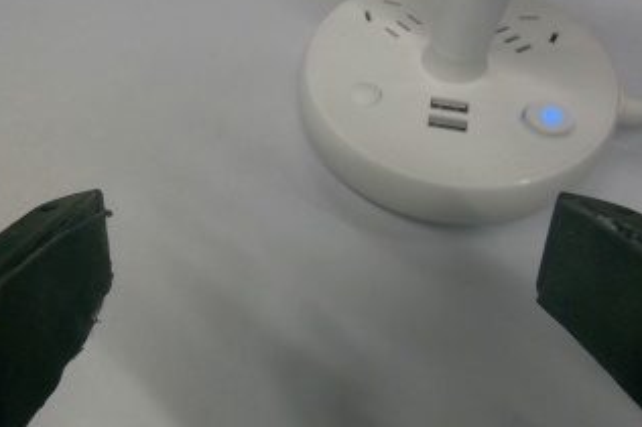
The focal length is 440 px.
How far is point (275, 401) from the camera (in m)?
0.137
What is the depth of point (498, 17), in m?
0.144
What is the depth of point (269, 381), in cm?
14.0
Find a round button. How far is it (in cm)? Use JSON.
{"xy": [549, 116], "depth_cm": 15.0}
